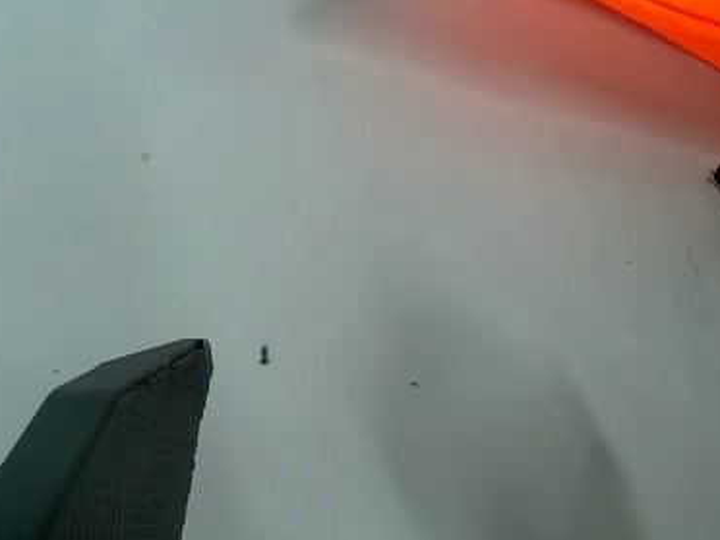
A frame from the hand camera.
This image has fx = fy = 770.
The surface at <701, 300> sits 137 mm from the camera.
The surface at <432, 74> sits 181 mm from the camera.
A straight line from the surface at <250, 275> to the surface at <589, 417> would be 71 mm long.
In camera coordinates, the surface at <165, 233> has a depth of 165 mm.
